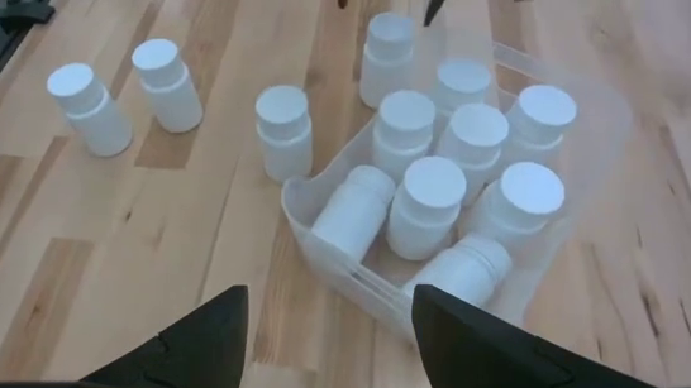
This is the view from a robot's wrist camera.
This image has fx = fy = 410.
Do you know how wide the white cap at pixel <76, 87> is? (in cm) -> 3 cm
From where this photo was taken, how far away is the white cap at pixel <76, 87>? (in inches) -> 12 in
